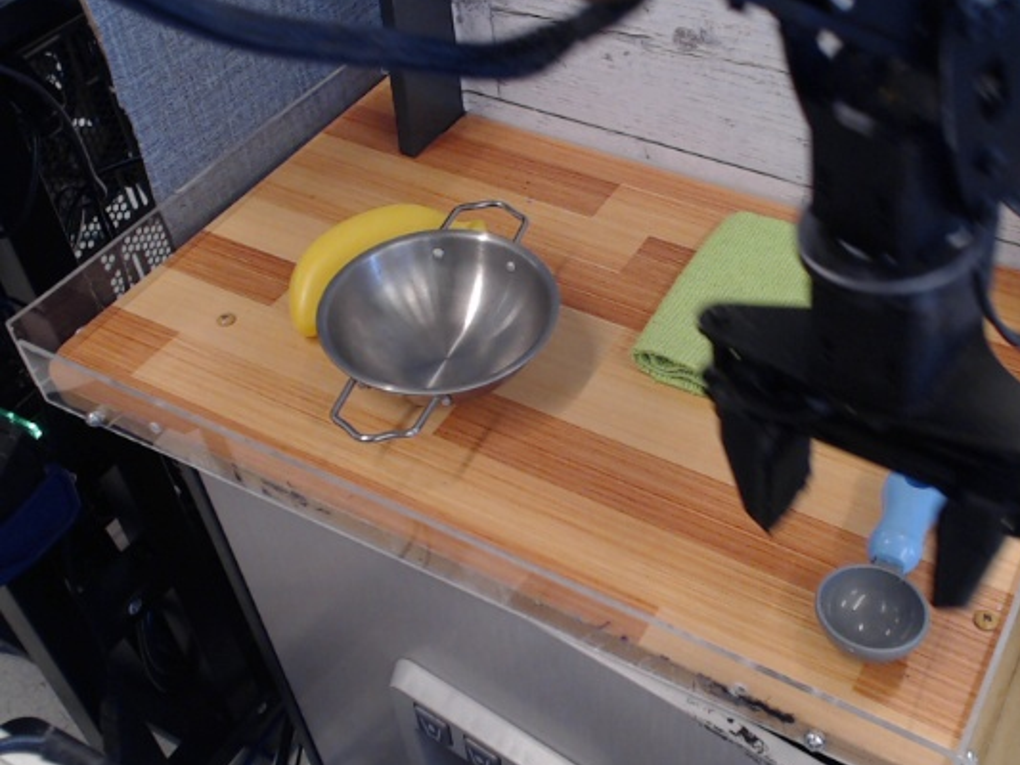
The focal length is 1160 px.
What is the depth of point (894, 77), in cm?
23.9
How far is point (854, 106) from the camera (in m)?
0.233
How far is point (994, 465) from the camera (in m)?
0.278
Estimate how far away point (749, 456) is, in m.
0.321
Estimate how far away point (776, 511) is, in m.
0.342
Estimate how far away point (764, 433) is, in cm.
31.4
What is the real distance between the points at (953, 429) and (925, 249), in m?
0.048
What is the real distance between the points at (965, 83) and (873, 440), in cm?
11.2
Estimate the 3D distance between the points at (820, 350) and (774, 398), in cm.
3.4
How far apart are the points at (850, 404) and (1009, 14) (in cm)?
10.3
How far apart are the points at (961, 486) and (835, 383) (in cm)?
3.9
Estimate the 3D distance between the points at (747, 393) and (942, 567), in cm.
6.7
